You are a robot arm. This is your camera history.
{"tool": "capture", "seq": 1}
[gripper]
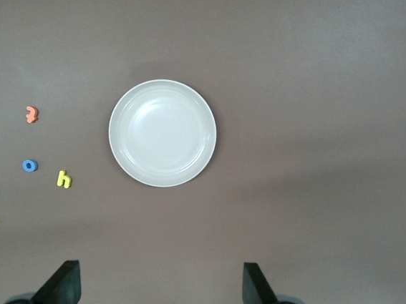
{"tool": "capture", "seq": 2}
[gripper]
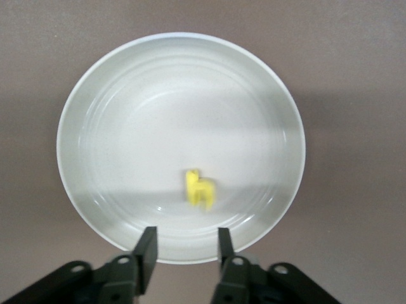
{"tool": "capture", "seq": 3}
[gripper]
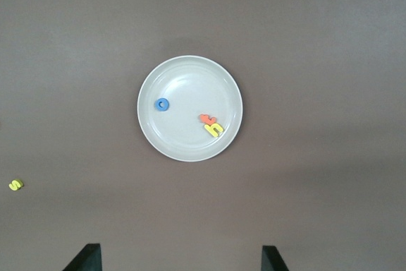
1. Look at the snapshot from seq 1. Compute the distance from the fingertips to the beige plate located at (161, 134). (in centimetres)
About 38.6 centimeters from the beige plate located at (161, 134).
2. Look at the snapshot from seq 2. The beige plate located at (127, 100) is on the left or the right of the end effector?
Hmm, left.
